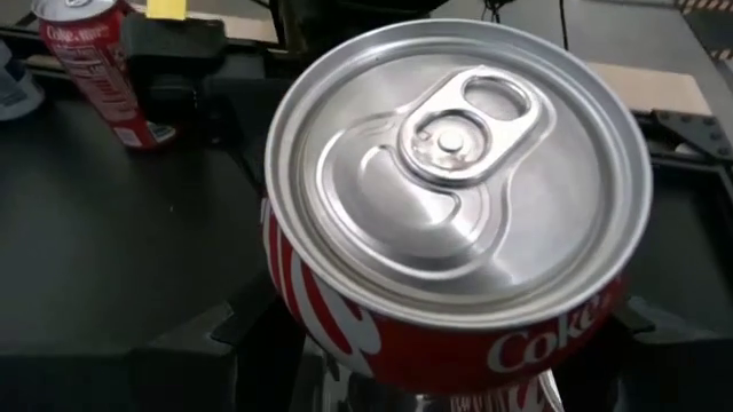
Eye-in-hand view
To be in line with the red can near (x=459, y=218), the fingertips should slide 4 mm to the right.
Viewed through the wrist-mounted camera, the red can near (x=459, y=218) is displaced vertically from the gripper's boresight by 32 mm up.
